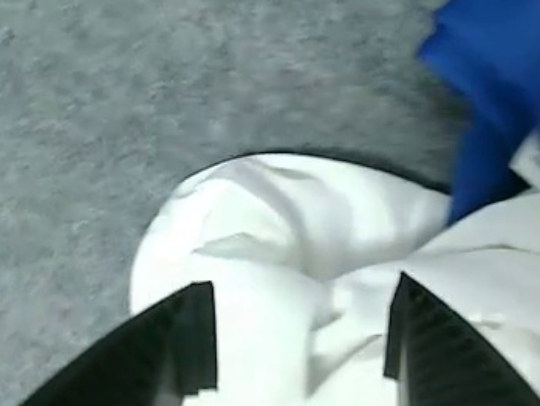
**Question:** What's the camera's distance to point (359, 372)? Round it.
**Answer:** 21 centimeters

**Question:** Distance of point (113, 73) from camera < 13 centimeters? (Y/N)
**Answer:** N

**Question:** For point (283, 222) and point (144, 230), which is farther from the camera?
**Answer:** point (144, 230)

**Question:** Give an estimate of the distance between the white shirt near (276, 259) and point (144, 230). Round it.
**Answer:** 6 centimeters

